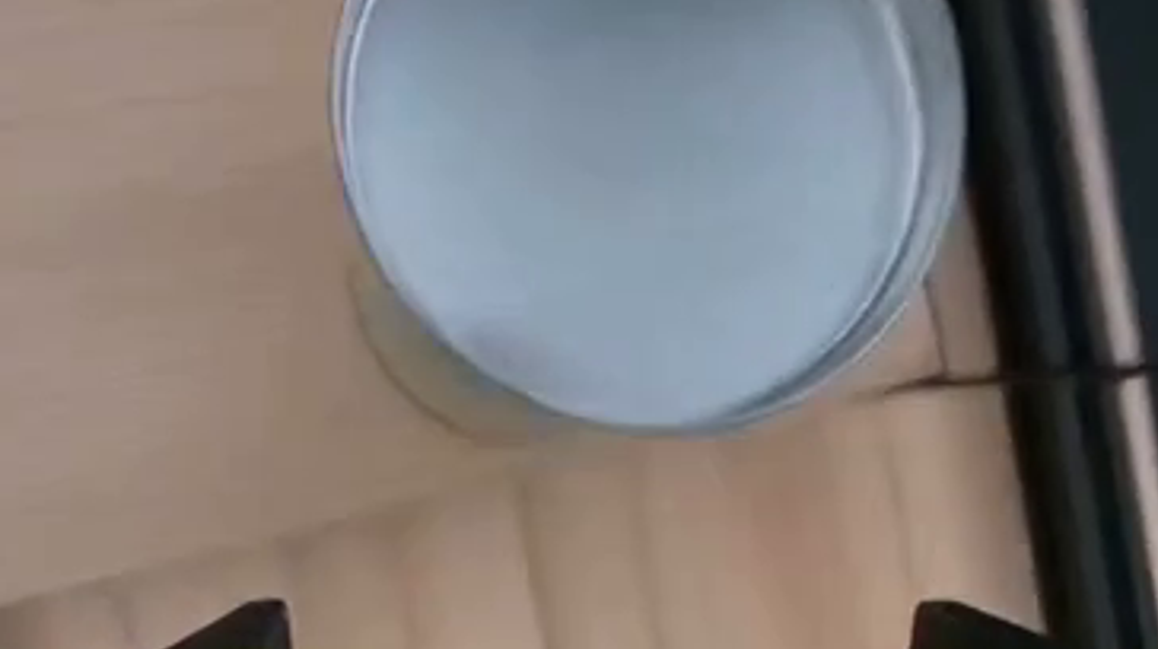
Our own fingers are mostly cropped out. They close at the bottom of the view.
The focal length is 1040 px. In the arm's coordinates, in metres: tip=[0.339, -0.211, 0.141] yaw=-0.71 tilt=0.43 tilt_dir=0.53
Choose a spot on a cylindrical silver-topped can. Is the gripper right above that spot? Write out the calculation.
Cylindrical silver-topped can: pixel (650, 106)
Going straight down, the gripper lands at: (475, 565)
Error right in the image ≈ 0.004 m
Error up in the image ≈ 0.057 m
Image right, in the arm's axes = (cos(yaw), sin(yaw)) = (cos(-0.71), sin(-0.71)) = (0.758, -0.652)
Image up, in the arm's axes = (-sin(yaw), cos(yaw)) = (0.652, 0.758)
Move = error right × image right + error up × image up = 0.004 × (0.758, -0.652) + 0.057 × (0.652, 0.758) = (0.040, 0.041) m
Goal = tip + move = (0.339, -0.211) + (0.040, 0.041) = (0.379, -0.170) m
Length of the move = √(0.040² + 0.041²) = 0.057 m
Lined up (within 0.02 m)? 0.057 ≥ 0.02, so no
